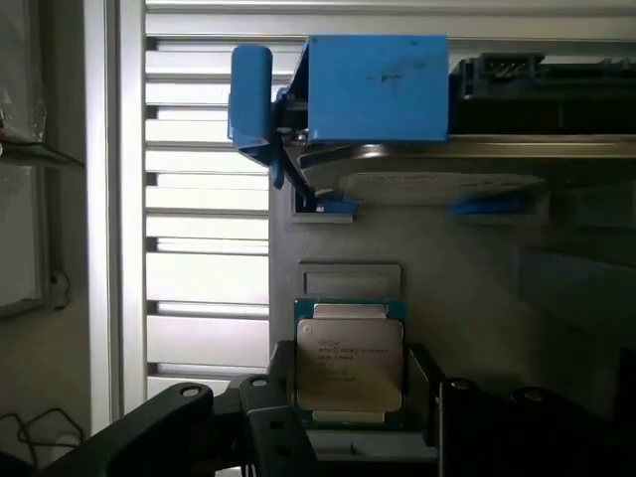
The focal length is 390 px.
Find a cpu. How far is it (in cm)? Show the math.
Position in the image: (351, 366)
Edges: (347, 426), (351, 303)
Size in pixels = √((351 − 347)² + (426 − 303)²) = 123 px
Physical size ≈ 4.6 cm
Depth = focal length × physical size ÷ size in pixels = 390 × 4.6 ÷ 123 = 14.6 cm
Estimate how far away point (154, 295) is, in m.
0.242
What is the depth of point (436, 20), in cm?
22.3
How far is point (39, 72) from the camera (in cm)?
97.6
